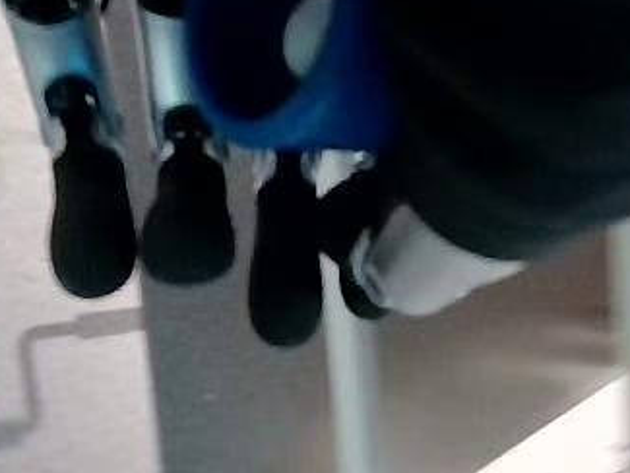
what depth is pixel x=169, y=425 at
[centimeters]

55.7

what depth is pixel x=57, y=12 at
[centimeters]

11.6

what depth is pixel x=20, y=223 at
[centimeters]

50.0

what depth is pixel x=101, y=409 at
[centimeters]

51.4

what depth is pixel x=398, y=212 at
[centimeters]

9.4

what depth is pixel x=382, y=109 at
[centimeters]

8.3

